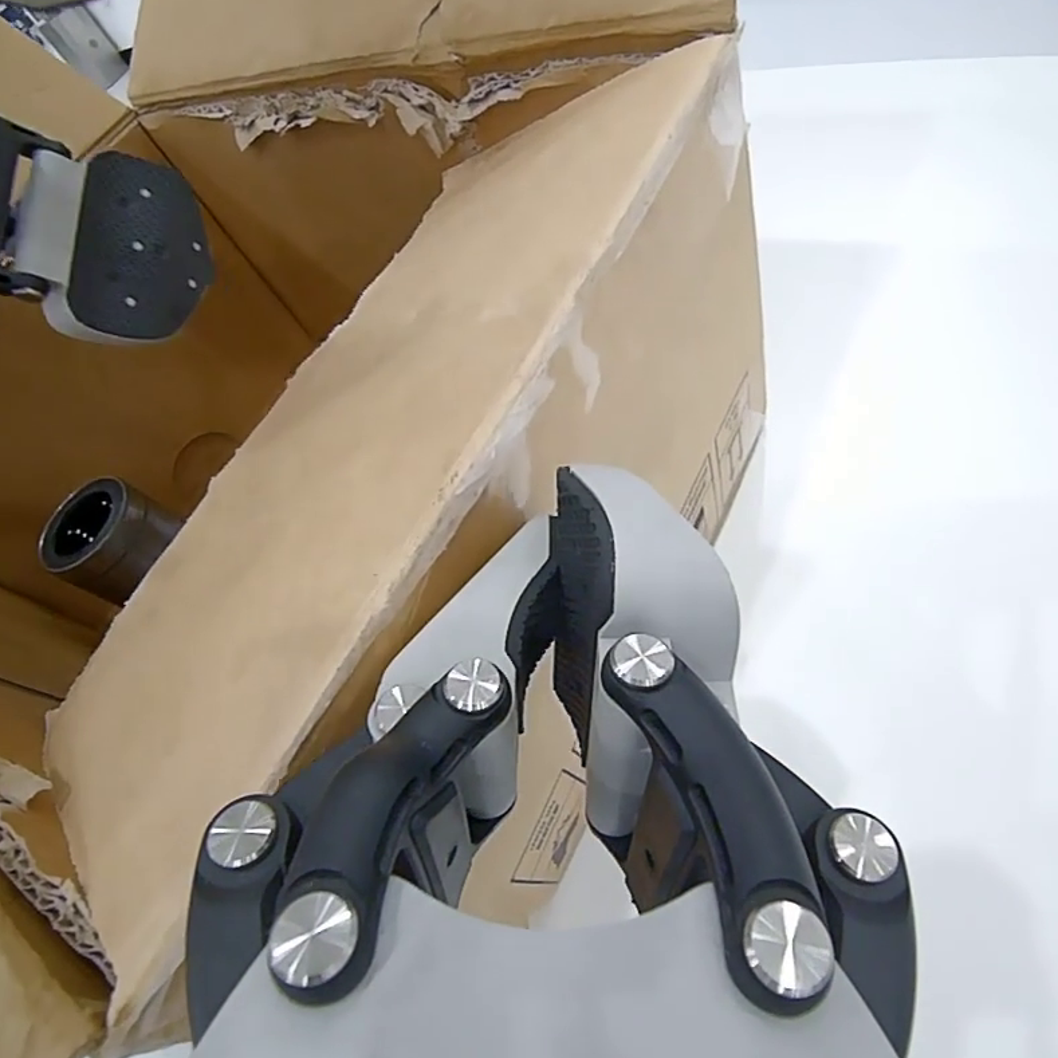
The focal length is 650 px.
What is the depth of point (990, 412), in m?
0.252
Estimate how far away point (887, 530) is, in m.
0.241
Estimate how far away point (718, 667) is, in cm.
9.2
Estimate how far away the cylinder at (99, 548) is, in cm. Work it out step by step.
Real span: about 4.6 cm
Edges: (76, 586), (135, 490)
Span in the image = sqrt((135 - 76)^2 + (586 - 490)^2) = 113 px
Depth = focal length * real span / span in the image = 650 * 4.6 / 113 = 26.5 cm
